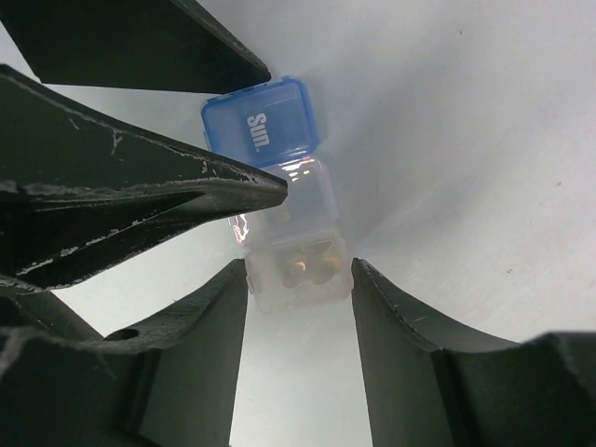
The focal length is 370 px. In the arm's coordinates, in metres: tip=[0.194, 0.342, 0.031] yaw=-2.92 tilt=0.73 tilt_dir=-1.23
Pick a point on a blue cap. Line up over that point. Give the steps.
Blue cap: pixel (262, 126)
Spot straight below the gripper: (299, 266)
Error right in the image ~ -0.014 m
Error up in the image ~ 0.055 m
Image right, in the arm's axes = (cos(yaw), sin(yaw)) = (cos(-2.92), sin(-2.92)) = (-0.976, -0.220)
Image up, in the arm's axes = (-sin(yaw), cos(yaw)) = (0.220, -0.976)
Move = error right * image right + error up * image up = -0.014 * (-0.976, -0.220) + 0.055 * (0.220, -0.976) = (0.026, -0.051) m
Target = tip + move = (0.194, 0.342) + (0.026, -0.051) = (0.220, 0.291) m
Length of the move = sqrt(0.026**2 + (-0.051)**2) = 0.057 m
Lined up before the move (within 0.02 m)? 0.057 >= 0.02, so no
